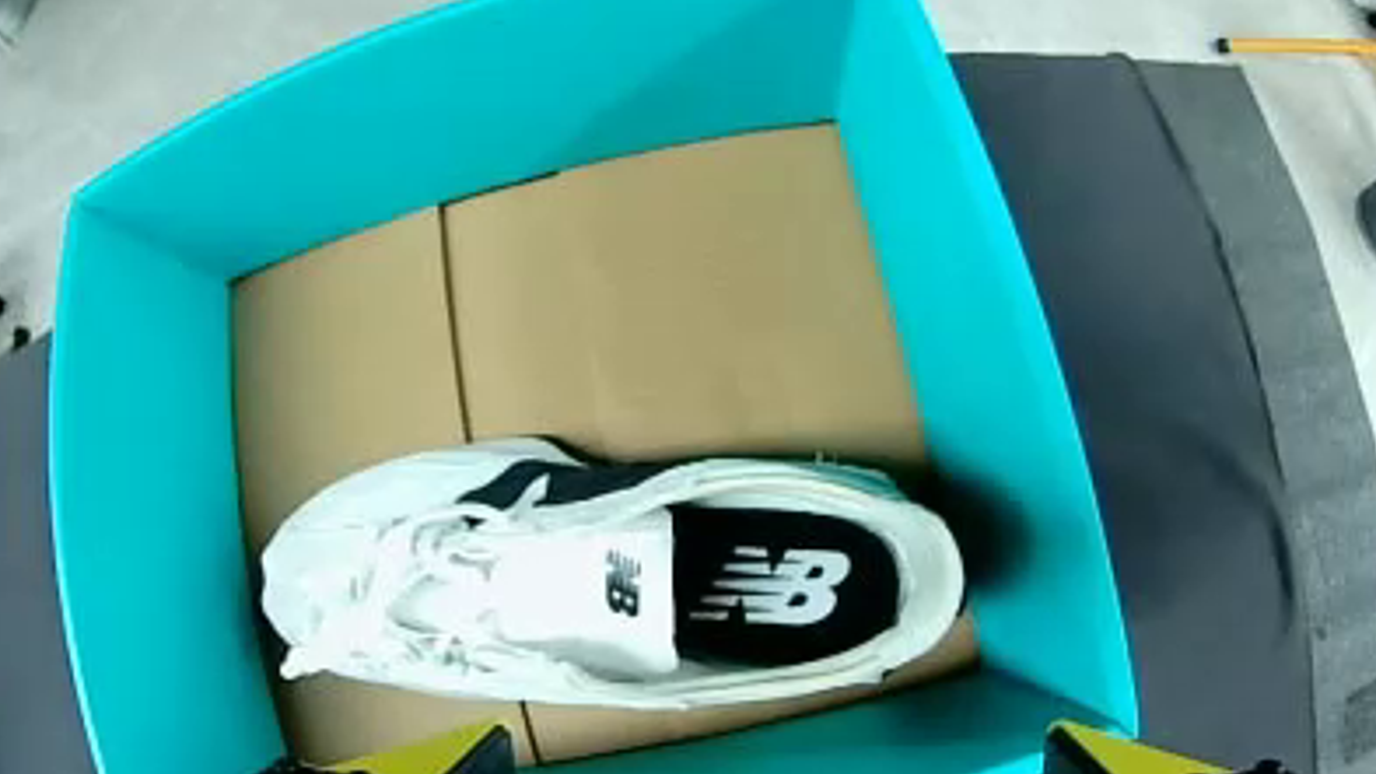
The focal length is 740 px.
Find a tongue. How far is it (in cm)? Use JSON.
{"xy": [582, 600], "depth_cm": 22.9}
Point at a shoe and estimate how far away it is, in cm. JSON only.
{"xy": [512, 569], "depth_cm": 23.2}
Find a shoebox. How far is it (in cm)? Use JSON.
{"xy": [663, 201], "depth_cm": 34.3}
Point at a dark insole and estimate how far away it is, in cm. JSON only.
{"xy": [779, 586], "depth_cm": 27.9}
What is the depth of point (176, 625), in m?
0.244
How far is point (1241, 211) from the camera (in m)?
0.370
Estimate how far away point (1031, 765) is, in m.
0.191
